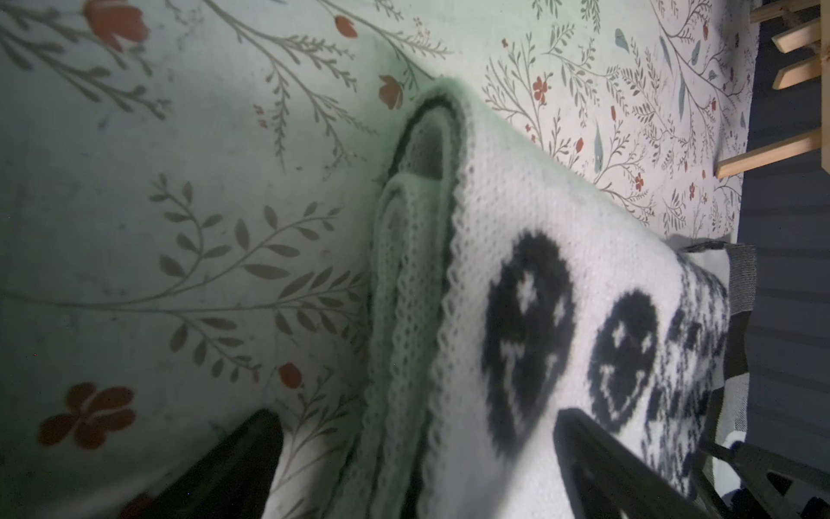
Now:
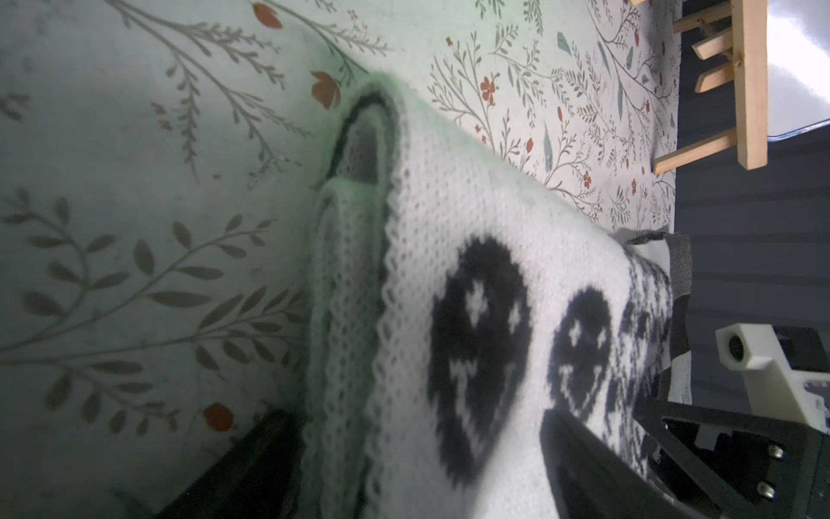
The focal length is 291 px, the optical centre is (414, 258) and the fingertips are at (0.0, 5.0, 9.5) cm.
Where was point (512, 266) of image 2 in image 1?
[559, 262]
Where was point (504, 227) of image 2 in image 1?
[555, 224]
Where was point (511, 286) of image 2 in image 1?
[558, 281]
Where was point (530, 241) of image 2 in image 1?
[578, 239]
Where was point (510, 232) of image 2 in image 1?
[559, 230]
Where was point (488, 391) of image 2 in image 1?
[531, 376]
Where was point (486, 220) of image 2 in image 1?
[538, 216]
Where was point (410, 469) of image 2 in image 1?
[464, 429]
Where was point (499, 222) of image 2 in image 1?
[549, 219]
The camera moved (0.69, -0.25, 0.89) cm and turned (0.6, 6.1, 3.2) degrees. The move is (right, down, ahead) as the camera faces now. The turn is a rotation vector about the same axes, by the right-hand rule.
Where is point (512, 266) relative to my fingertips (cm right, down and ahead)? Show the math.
In image 1: (559, 262)
Lens distortion: small, but non-square pixels can throw off triangulation
Depth ≈ 8.7 cm
Right of the camera = (x − centre x) × depth / focal length = (512 − 414) × 8.7 / 291 = 2.9 cm
Down from the camera = (y − centre y) × depth / focal length = (266 − 258) × 8.7 / 291 = 0.2 cm
From the fingertips = (right, down, depth) − fingertips = (2.9, 0.2, 8.7) − (0.0, 5.0, 9.5) = (2.9, -4.8, -0.8) cm
Between the fingers? no
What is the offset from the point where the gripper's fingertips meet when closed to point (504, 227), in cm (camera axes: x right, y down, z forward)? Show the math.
In image 1: (555, 224)
Lens distortion: small, but non-square pixels can throw off triangulation
Depth ≈ 8.4 cm
Right of the camera = (x − centre x) × depth / focal length = (504 − 414) × 8.4 / 291 = 2.6 cm
Down from the camera = (y − centre y) × depth / focal length = (227 − 258) × 8.4 / 291 = -0.9 cm
From the fingertips = (right, down, depth) − fingertips = (2.6, -0.9, 8.4) − (0.0, 5.0, 9.5) = (2.6, -5.9, -1.1) cm
Between the fingers? no
